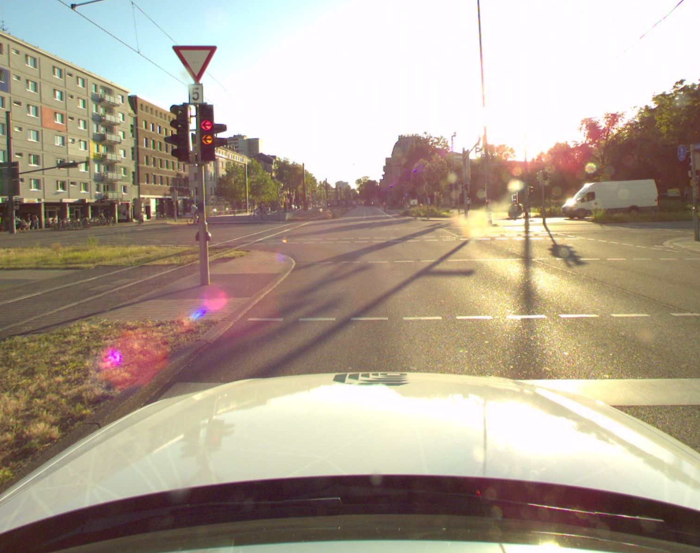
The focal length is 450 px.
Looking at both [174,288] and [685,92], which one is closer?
[174,288]

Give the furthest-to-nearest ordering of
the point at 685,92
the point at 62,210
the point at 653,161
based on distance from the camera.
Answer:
1. the point at 62,210
2. the point at 653,161
3. the point at 685,92

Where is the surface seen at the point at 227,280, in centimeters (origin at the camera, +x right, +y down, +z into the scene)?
(-248, 5, 938)

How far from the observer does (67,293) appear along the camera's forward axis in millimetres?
8907

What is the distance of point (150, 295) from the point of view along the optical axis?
822 cm

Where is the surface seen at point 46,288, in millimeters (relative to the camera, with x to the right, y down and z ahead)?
(-6205, 195, 9618)

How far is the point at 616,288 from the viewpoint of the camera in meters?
7.80

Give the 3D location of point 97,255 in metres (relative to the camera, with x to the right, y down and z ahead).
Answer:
(-7.67, -0.68, 14.08)

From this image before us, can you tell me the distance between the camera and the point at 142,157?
246ft

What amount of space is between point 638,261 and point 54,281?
13.8 meters

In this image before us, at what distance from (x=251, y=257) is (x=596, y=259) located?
31.5ft

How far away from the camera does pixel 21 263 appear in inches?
510

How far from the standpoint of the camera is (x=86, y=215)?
62.0 meters

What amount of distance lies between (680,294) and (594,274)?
209 centimetres

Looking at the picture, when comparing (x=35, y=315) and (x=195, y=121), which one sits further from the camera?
(x=195, y=121)

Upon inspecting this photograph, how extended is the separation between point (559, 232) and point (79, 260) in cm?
1839

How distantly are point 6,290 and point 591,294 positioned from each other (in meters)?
11.0

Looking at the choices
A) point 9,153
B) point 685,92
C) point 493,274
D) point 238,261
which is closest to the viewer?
point 493,274

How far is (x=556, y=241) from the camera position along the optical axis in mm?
16393

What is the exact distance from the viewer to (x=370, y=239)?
19.5m

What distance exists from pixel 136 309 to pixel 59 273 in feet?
20.4

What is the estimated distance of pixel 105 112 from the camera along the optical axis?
65.2 m

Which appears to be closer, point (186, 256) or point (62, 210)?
point (186, 256)
